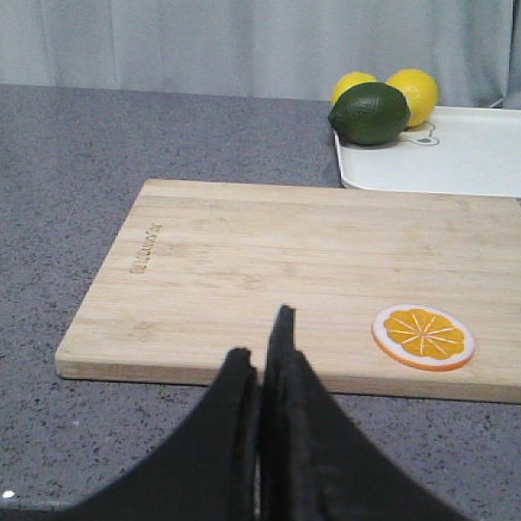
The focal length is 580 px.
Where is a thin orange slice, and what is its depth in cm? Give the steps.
Pixel: (420, 335)
Endpoints: (373, 323), (472, 351)
Span in the image = √((472 - 373)² + (351 - 323)²) = 103 px
Real span ≈ 5.7 cm
Depth = focal length × real span / span in the image = 580 × 5.7 / 103 = 32.1 cm
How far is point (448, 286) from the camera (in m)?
0.397
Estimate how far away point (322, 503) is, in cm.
6.8
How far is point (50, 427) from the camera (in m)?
0.300
